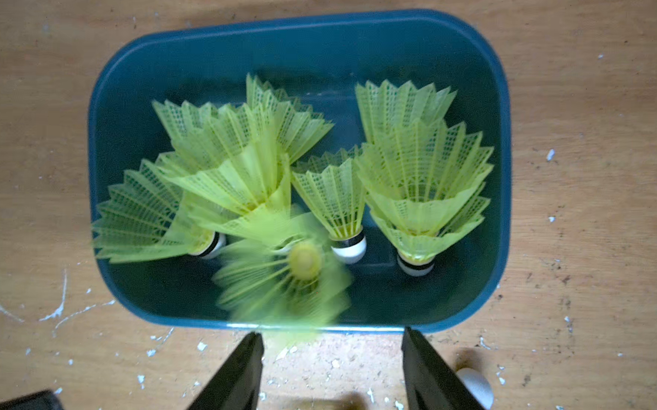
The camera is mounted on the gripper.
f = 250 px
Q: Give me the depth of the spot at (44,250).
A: I'd estimate 0.228 m.
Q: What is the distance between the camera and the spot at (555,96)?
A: That's 0.188 m.
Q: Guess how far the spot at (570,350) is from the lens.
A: Close to 0.192 m.
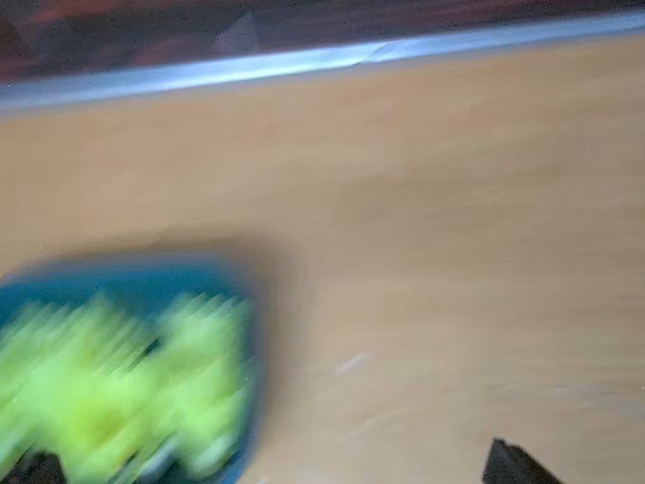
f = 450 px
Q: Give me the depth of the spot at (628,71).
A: I'd estimate 0.506 m.
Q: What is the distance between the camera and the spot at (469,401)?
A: That's 0.362 m.
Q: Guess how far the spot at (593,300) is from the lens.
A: Close to 0.396 m.
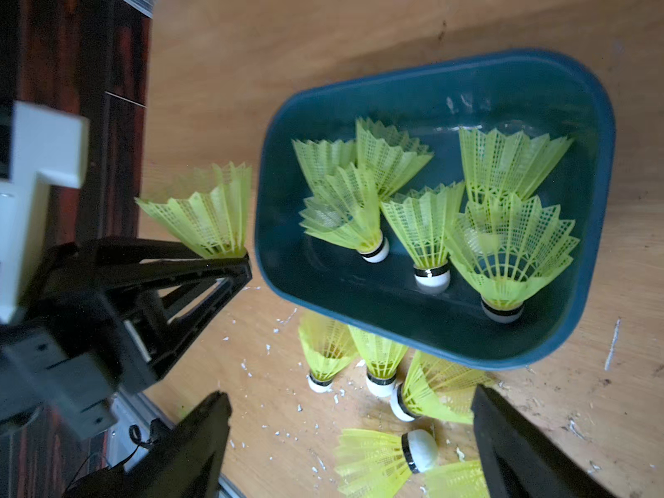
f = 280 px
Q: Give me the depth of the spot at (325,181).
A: I'd estimate 0.231 m.
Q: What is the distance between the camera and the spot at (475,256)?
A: That's 0.164 m.
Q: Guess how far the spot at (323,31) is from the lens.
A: Close to 0.295 m.
